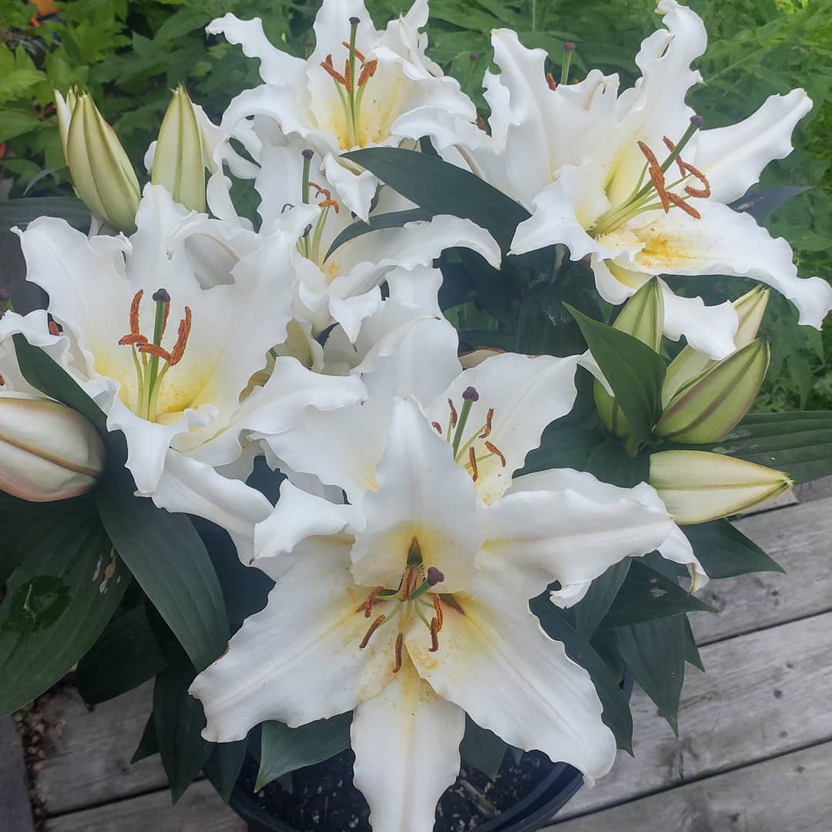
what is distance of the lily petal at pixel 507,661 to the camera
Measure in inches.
The lily petal at pixel 507,661 sits about 23.7 inches away.

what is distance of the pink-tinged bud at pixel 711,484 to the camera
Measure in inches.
The pink-tinged bud at pixel 711,484 sits about 24.5 inches away.

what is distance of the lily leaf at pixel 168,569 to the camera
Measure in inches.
The lily leaf at pixel 168,569 sits about 24.8 inches away.

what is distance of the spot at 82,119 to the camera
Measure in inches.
The spot at 82,119 sits about 26.8 inches away.

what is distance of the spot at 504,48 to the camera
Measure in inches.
The spot at 504,48 sits about 26.3 inches away.

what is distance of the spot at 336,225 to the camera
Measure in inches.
The spot at 336,225 sits about 28.4 inches away.

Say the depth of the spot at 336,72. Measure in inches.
28.6 inches.

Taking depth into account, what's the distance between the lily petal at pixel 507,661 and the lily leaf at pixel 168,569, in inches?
The distance is about 6.7 inches.

